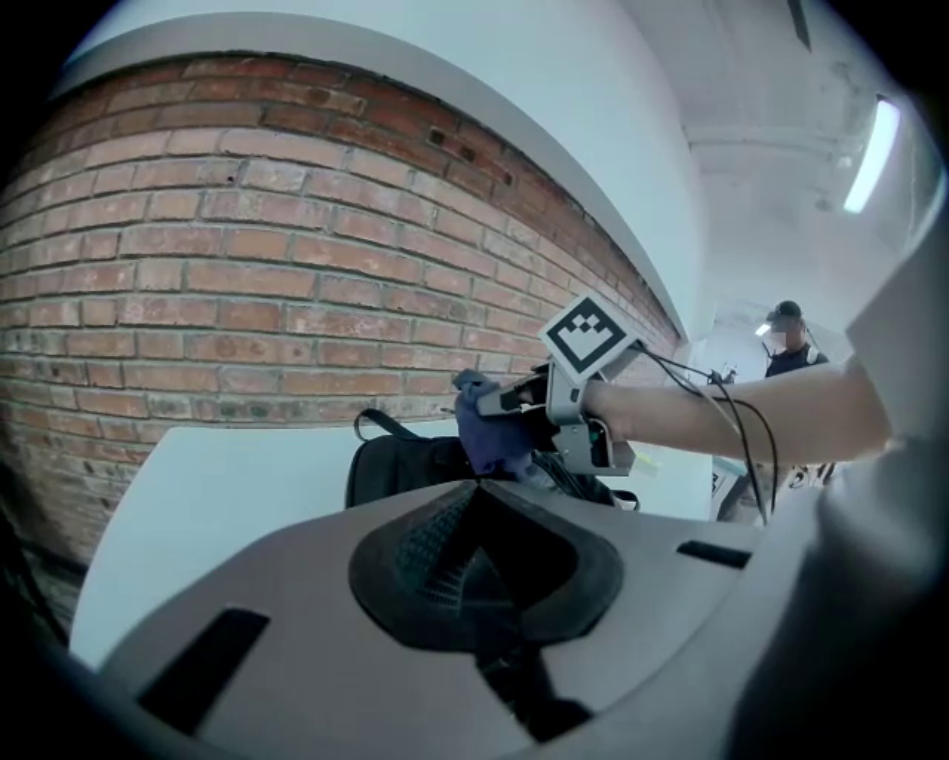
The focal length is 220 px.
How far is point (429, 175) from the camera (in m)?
0.352
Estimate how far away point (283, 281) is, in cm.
29.0
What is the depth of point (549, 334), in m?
0.195
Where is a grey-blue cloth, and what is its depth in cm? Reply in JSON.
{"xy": [496, 444], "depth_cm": 25.3}
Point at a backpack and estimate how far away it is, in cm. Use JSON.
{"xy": [396, 463], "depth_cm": 22.6}
